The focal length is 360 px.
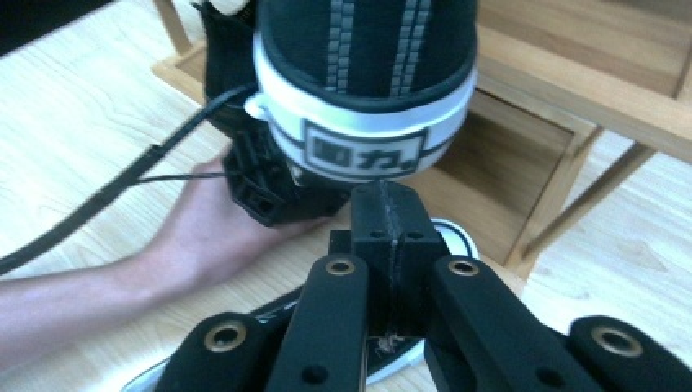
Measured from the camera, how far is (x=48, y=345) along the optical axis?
0.702ft

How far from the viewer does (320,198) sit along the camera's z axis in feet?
0.818

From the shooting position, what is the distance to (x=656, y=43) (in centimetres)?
16.4

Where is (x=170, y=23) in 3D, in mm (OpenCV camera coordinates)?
(-200, -199, 404)

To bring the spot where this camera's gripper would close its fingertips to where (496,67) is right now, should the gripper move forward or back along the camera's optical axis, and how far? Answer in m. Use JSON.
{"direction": "forward", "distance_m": 0.041}

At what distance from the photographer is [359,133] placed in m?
0.115

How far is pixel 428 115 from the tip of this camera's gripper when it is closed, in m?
0.039

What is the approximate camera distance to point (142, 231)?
0.319 meters

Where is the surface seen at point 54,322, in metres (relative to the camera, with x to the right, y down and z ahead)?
(-0.172, 0.074, 0.208)

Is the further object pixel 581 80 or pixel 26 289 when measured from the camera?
pixel 26 289

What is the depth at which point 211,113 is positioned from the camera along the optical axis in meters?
0.215

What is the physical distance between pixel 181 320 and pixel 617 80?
1.019 ft

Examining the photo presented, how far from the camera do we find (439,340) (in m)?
0.077

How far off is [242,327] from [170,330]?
0.843ft

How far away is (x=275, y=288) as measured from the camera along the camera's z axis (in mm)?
291

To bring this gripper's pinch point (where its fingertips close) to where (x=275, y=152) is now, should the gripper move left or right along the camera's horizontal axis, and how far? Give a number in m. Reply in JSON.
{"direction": "left", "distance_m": 0.052}

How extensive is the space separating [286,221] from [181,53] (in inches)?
12.50

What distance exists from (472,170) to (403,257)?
29.2 cm

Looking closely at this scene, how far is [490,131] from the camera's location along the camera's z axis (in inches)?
14.73

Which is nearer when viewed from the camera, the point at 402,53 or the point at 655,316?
the point at 402,53

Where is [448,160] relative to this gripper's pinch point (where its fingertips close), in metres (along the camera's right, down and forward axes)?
(0.094, -0.044, 0.242)

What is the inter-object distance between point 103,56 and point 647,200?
0.637 m

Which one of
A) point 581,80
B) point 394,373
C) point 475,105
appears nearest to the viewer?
point 581,80

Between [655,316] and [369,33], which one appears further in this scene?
[655,316]

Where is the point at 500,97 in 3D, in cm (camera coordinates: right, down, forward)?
(17.6, -11.3, 39.9)

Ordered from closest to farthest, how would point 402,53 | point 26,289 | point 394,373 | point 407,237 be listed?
point 407,237
point 402,53
point 26,289
point 394,373

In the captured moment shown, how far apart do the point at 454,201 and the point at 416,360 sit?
0.481 ft
